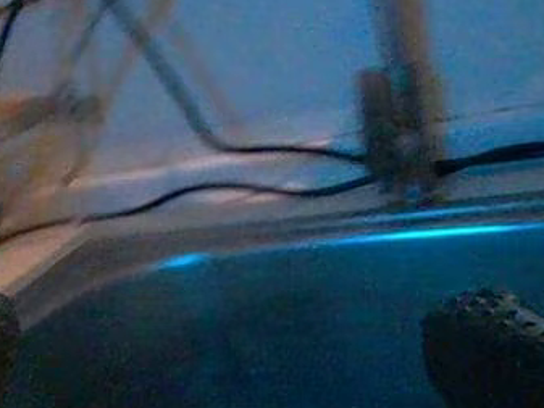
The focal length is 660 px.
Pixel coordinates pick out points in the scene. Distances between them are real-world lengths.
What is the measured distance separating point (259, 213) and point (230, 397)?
0.482 feet

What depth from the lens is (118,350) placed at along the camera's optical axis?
1.540 feet

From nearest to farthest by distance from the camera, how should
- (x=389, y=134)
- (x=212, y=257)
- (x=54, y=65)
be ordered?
(x=389, y=134) → (x=212, y=257) → (x=54, y=65)

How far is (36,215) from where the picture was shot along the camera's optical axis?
621 mm

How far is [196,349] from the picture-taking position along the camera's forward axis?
0.49 m

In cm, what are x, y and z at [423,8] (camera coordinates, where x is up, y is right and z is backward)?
(13.1, 10.0, -46.6)

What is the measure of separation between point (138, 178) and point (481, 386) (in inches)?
20.42

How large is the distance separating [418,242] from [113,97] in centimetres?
28.9

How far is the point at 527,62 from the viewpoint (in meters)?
0.47

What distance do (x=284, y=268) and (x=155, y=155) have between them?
0.602 feet

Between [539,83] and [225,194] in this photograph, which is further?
[225,194]

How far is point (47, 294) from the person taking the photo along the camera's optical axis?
0.47m

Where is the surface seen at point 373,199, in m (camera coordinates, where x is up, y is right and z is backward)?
(0.003, 0.072, -0.483)

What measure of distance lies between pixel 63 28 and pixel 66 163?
0.433 ft

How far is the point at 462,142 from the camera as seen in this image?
492 mm

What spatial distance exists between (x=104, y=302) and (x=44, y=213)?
0.19 metres

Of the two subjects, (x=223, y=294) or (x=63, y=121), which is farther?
(x=63, y=121)

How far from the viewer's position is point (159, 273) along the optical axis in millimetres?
479

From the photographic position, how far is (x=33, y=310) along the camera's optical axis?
17.43 inches

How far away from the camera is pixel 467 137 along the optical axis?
0.49 m

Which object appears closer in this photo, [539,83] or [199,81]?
[539,83]

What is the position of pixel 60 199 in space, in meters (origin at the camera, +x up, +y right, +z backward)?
(0.005, -0.207, -0.612)

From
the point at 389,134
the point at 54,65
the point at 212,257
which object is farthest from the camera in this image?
the point at 54,65
